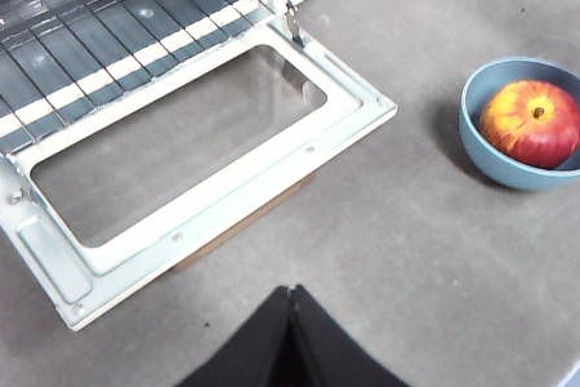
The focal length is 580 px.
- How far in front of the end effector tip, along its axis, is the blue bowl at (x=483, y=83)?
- ~38.2 cm
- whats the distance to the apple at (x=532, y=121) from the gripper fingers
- ~38.9 cm
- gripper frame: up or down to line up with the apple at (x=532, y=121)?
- down
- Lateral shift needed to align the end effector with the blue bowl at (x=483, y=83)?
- 16.1 cm to the right
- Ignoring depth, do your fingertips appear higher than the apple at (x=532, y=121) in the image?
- no
